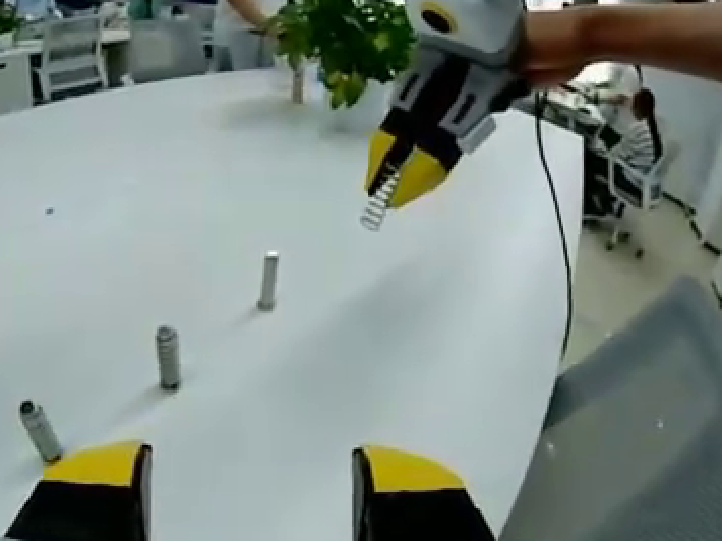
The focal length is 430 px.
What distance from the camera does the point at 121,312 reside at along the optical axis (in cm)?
33.5

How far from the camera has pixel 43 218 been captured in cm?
41.9

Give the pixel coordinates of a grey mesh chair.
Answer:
(649, 438)

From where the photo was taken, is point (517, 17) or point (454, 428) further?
point (454, 428)

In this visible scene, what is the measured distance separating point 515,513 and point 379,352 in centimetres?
18.8

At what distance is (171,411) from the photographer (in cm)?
27.0

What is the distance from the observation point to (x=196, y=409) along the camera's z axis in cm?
27.7

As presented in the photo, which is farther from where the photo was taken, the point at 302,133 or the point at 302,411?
the point at 302,133

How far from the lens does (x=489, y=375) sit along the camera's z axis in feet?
1.23

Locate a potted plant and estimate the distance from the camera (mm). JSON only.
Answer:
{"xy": [340, 33], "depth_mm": 746}

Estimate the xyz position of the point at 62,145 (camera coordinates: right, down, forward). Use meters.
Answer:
(-0.525, -0.227, 0.610)

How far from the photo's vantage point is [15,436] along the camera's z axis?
20.7cm

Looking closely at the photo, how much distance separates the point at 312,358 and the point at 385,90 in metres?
0.69

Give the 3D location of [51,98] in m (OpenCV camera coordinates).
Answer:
(-2.024, -1.181, 2.176)

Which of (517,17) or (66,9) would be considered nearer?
(517,17)

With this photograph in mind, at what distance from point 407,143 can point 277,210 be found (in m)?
0.28

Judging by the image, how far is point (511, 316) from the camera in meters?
0.46

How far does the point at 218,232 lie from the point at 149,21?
2.91m

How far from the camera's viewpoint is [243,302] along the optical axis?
15.11 inches
